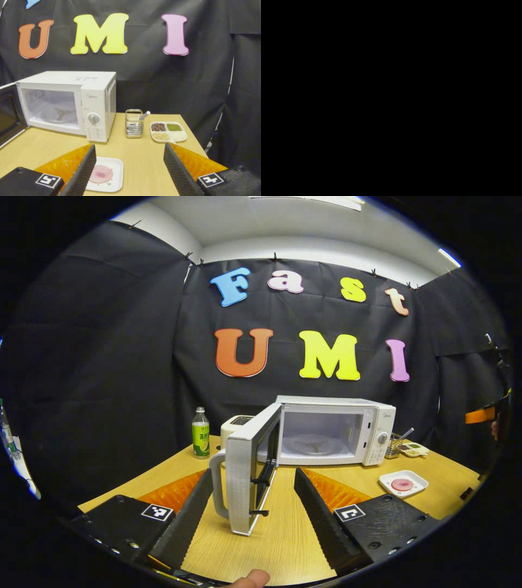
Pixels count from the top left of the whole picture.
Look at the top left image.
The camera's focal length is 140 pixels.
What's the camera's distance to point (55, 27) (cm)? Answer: 71.0 cm.
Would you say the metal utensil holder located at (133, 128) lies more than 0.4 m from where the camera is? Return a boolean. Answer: True
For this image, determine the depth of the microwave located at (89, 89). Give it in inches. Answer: 17.4 in.
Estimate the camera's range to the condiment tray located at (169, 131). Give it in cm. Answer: 61.8 cm.
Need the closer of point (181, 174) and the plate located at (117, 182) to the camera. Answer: Point (181, 174).
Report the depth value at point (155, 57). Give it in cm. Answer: 80.1 cm.
